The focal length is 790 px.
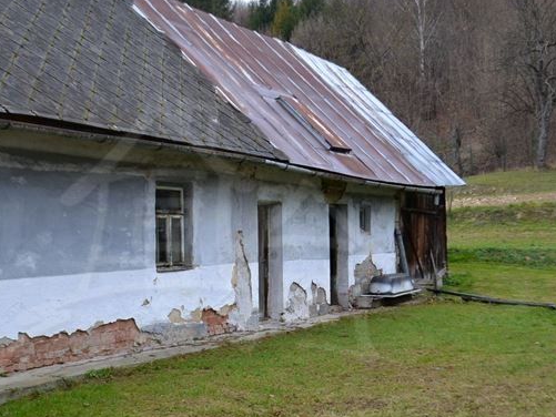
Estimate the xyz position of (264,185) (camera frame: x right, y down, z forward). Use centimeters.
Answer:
(-23, -37, 1312)

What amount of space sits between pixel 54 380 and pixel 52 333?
3.19ft

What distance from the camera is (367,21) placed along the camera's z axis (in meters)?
44.8

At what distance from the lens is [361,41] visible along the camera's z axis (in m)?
43.8

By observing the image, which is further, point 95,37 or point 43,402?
point 95,37

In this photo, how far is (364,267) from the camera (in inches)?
678

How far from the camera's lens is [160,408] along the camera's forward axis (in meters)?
7.33

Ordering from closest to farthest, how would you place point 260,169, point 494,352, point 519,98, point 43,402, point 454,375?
1. point 43,402
2. point 454,375
3. point 494,352
4. point 260,169
5. point 519,98

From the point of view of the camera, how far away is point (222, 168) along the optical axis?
463 inches

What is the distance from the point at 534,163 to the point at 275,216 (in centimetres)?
3060

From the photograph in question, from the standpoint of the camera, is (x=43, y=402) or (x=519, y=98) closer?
(x=43, y=402)

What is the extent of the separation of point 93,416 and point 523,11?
40075 millimetres

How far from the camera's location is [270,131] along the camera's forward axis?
13068 mm

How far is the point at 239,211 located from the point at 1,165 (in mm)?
4704

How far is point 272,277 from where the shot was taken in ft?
45.5

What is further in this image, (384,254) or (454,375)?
(384,254)

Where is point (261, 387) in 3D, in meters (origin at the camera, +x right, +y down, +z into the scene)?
(-0.18, 1.88, 8.30)

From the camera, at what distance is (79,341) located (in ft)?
30.1

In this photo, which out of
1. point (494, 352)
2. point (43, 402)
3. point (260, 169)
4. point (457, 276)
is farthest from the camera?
point (457, 276)

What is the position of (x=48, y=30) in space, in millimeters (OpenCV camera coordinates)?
(-3051, -2365, 10391)

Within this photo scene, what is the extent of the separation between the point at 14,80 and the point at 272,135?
17.2 feet

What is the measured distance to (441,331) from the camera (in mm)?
12913

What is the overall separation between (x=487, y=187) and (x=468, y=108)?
1207 cm
